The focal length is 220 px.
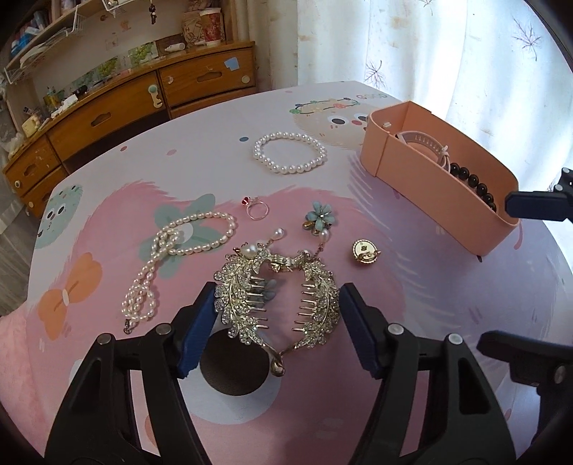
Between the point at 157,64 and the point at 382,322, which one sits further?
the point at 157,64

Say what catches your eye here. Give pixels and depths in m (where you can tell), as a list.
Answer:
- cartoon-print table mat (412, 307): 0.121 m
- blue flower brooch (321, 216): 0.155 m
- round pearl bracelet (290, 152)
- gold medallion (365, 250): 0.146 m
- long pearl strand (159, 255)
- red-stone ring (256, 209)

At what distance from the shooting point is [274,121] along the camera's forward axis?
27.3 centimetres

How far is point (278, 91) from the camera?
1.169ft

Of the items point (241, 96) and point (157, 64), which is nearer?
point (157, 64)

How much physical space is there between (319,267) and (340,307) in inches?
1.28

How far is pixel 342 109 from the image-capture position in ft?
0.990

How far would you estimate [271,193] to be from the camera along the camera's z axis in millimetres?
187

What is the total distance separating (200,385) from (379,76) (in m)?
0.557

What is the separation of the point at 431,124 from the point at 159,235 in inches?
13.00

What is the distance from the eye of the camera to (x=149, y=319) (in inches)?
4.73

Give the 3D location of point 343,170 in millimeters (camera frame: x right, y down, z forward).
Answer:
(61, -53, 205)

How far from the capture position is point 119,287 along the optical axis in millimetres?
133

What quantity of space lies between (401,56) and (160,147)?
44.8cm

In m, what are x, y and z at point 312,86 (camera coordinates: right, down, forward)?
(0.064, -0.276, 0.376)

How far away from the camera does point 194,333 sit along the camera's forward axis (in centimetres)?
7.5

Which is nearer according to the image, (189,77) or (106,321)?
(106,321)

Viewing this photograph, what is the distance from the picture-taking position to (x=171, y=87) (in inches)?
22.90
